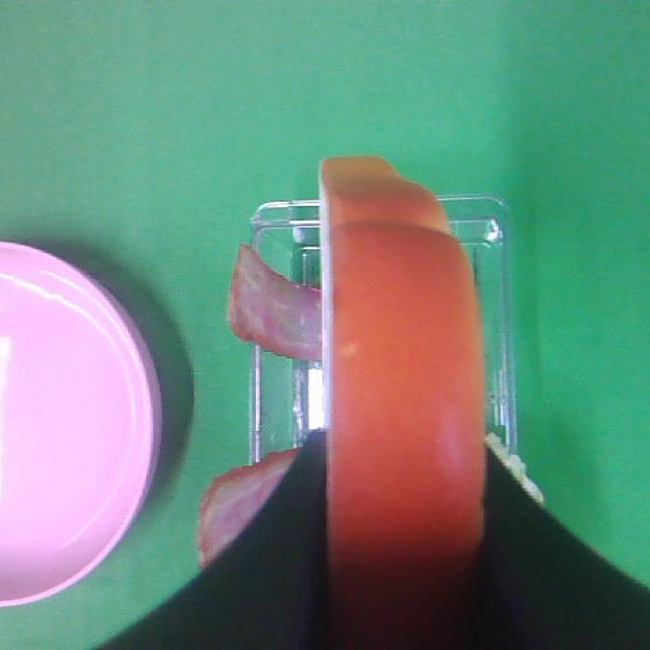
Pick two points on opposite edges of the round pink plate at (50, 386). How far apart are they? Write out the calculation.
True span ≈ 18.8 cm
Opposite edges: (52, 256), (52, 593)
Span in the image = 593 - 256 = 337 px
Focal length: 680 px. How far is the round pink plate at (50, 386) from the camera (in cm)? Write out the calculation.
Depth = focal length × true span / span in the image = 680 × 18.8 / 337 = 37.9 cm
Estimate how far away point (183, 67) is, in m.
0.420
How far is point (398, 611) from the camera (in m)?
0.075
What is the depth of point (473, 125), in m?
0.385
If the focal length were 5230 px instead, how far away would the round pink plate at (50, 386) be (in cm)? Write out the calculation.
Depth = focal length × true span / span in the image = 5230 × 18.8 / 337 = 291.8 cm
